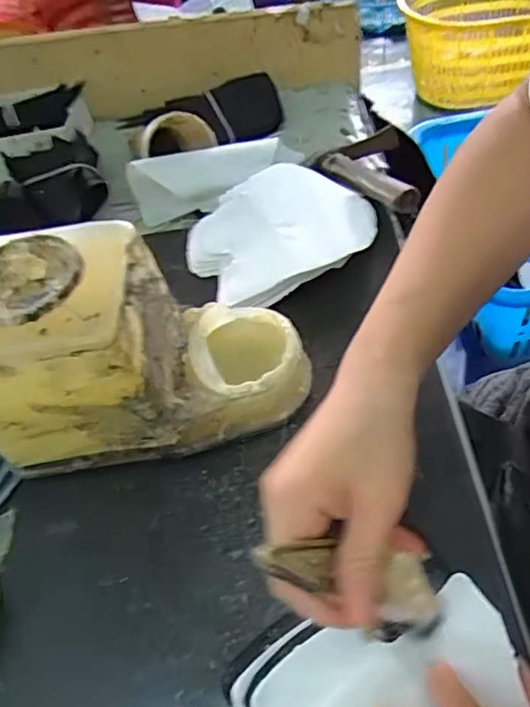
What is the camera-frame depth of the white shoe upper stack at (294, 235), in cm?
48.9
